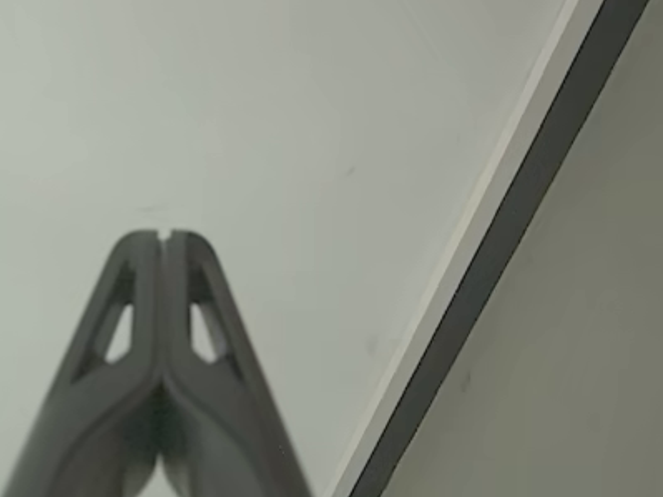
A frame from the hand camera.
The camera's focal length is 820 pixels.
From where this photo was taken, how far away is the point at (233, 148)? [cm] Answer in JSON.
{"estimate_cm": 72.4}
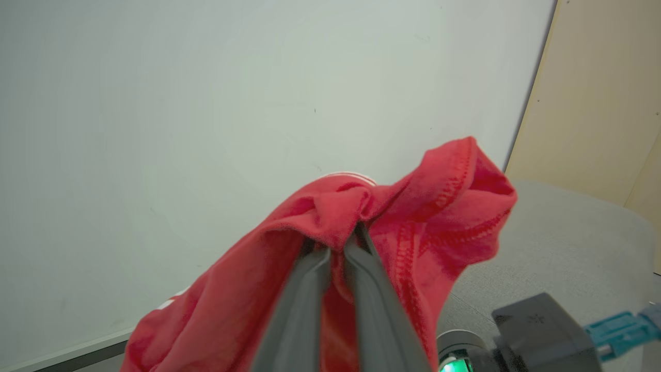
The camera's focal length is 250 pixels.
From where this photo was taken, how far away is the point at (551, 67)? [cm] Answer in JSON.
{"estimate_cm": 123.7}
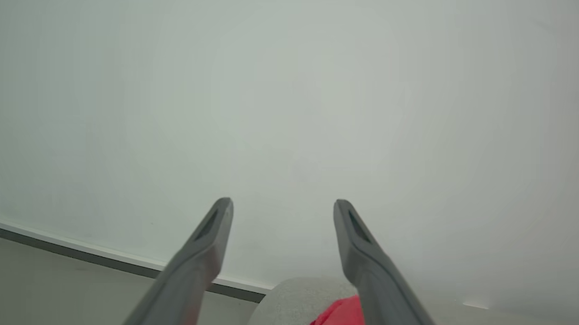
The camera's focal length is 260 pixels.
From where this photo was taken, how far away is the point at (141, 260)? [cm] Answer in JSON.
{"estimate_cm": 73.1}
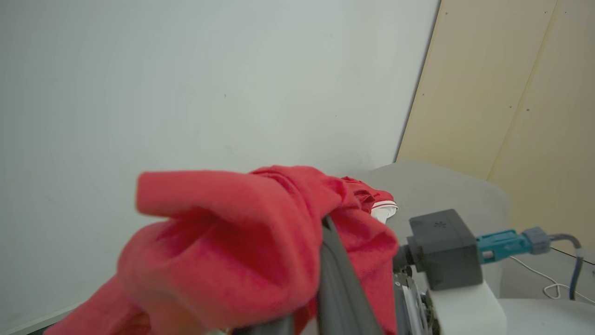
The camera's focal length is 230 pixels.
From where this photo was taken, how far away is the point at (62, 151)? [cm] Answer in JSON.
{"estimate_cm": 44.2}
